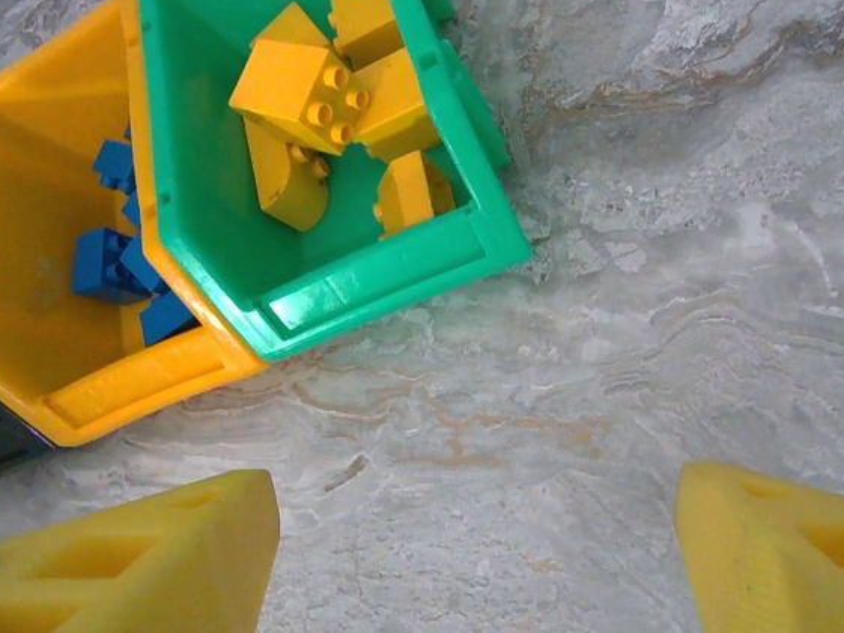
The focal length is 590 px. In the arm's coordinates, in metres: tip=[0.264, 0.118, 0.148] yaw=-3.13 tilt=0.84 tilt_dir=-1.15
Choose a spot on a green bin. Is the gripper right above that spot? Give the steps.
Green bin: at (292, 290)
Spot straight below the gripper: (625, 473)
Gap right in the image ≈ -0.111 m
Gap up in the image ≈ 0.068 m
Image right, in the arm's axes = (cos(yaw), sin(yaw)) = (cos(-3.13), sin(-3.13)) = (-1.000, -0.012)
Image up, in the arm's axes = (-sin(yaw), cos(yaw)) = (0.012, -1.000)
Move = gap right · image right + gap up · image up = -0.111 · (-1.000, -0.012) + 0.068 · (0.012, -1.000) = (0.112, -0.067) m
New position = tip + move = (0.264, 0.118) + (0.112, -0.067) = (0.376, 0.051) m
Distance to move = √(0.112² + (-0.067)²) = 0.131 m
Lined up (within 0.02 m)? 0.131 ≥ 0.02, so no
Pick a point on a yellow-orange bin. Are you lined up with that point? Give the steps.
Yellow-orange bin: at (71, 366)
Spot straight below the gripper: (625, 473)
Gap right in the image ≈ -0.253 m
Gap up in the image ≈ 0.050 m
Image right, in the arm's axes = (cos(yaw), sin(yaw)) = (cos(-3.13), sin(-3.13)) = (-1.000, -0.012)
Image up, in the arm's axes = (-sin(yaw), cos(yaw)) = (0.012, -1.000)
Move = gap right · image right + gap up · image up = -0.253 · (-1.000, -0.012) + 0.050 · (0.012, -1.000) = (0.254, -0.047) m
New position = tip + move = (0.264, 0.118) + (0.254, -0.047) = (0.518, 0.071) m
Distance to move = √(0.254² + (-0.047)²) = 0.258 m
Lined up (within 0.02 m)? 0.258 ≥ 0.02, so no
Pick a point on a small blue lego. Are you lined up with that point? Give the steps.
Small blue lego: at (101, 278)
Spot straight below the gripper: (625, 473)
Gap right in the image ≈ -0.239 m
Gap up in the image ≈ 0.093 m
Image right, in the arm's axes = (cos(yaw), sin(yaw)) = (cos(-3.13), sin(-3.13)) = (-1.000, -0.012)
Image up, in the arm's axes = (-sin(yaw), cos(yaw)) = (0.012, -1.000)
Move = gap right · image right + gap up · image up = -0.239 · (-1.000, -0.012) + 0.093 · (0.012, -1.000) = (0.240, -0.090) m
New position = tip + move = (0.264, 0.118) + (0.240, -0.090) = (0.504, 0.028) m
Distance to move = √(0.240² + (-0.090)²) = 0.256 m
Lined up (within 0.02 m)? 0.256 ≥ 0.02, so no
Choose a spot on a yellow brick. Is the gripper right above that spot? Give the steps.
Yellow brick: at (295, 90)
Spot straight below the gripper: (625, 473)
Gap right in the image ≈ -0.099 m
Gap up in the image ≈ 0.141 m
Image right, in the arm's axes = (cos(yaw), sin(yaw)) = (cos(-3.13), sin(-3.13)) = (-1.000, -0.012)
Image up, in the arm's axes = (-sin(yaw), cos(yaw)) = (0.012, -1.000)
Move = gap right · image right + gap up · image up = -0.099 · (-1.000, -0.012) + 0.141 · (0.012, -1.000) = (0.101, -0.140) m
New position = tip + move = (0.264, 0.118) + (0.101, -0.140) = (0.365, -0.022) m
Distance to move = √(0.101² + (-0.140)²) = 0.173 m
Lined up (within 0.02 m)? 0.173 ≥ 0.02, so no
